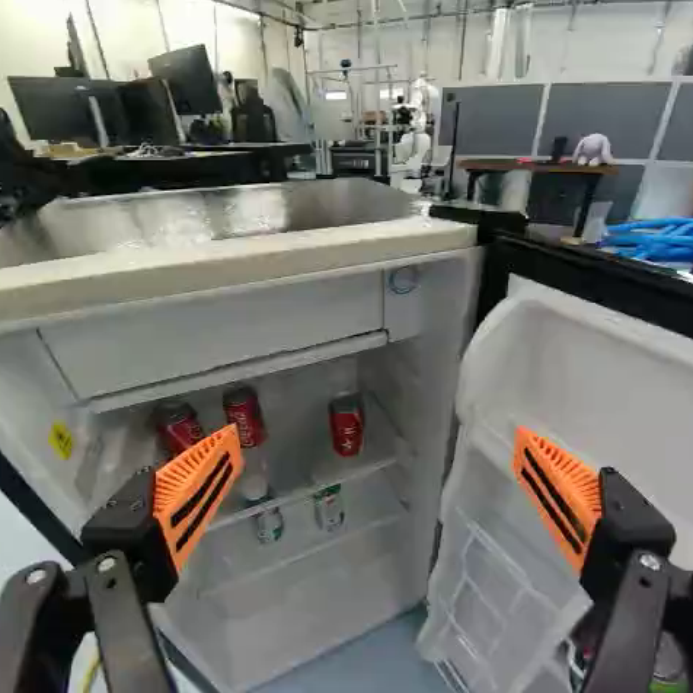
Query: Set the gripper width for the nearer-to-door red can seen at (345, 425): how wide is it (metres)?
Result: 0.058
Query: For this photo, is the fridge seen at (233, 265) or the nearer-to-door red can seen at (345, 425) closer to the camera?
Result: fridge
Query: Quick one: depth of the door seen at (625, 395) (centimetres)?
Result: 26.4
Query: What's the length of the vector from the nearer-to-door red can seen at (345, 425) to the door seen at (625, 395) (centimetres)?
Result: 39.0
